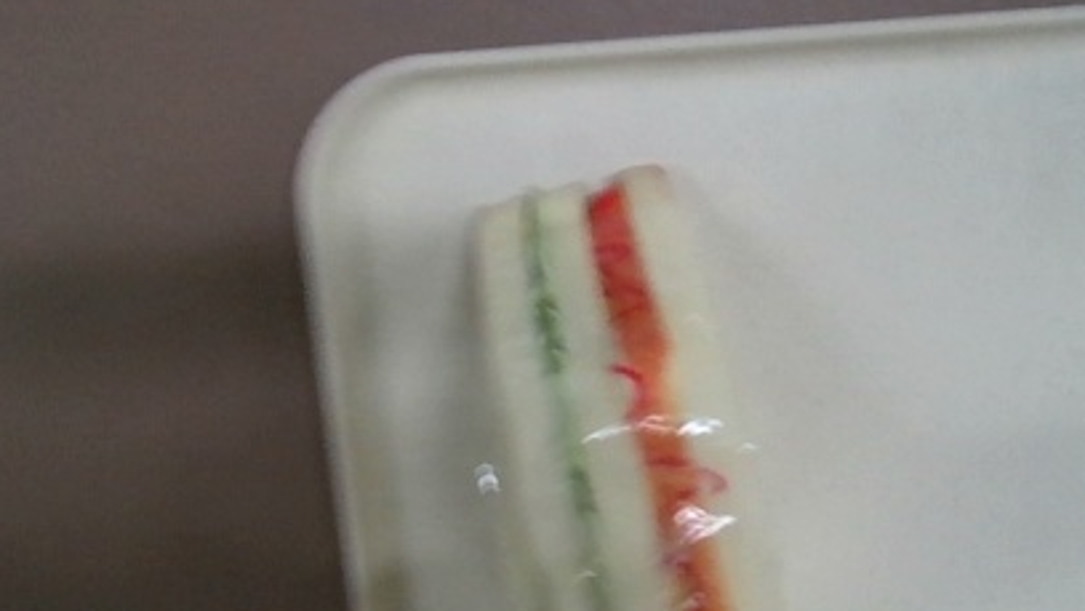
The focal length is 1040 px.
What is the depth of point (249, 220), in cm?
26.7
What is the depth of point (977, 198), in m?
0.271
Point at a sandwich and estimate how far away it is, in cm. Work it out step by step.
Location: (627, 516)
Endpoints: (505, 531), (753, 484)
Span in pixels = √((753 − 505)² + (531 − 484)²) = 252 px
Physical span ≈ 5.5 cm
Depth = focal length × physical span ÷ span in pixels = 1040 × 5.5 ÷ 252 = 22.7 cm
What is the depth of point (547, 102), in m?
0.262
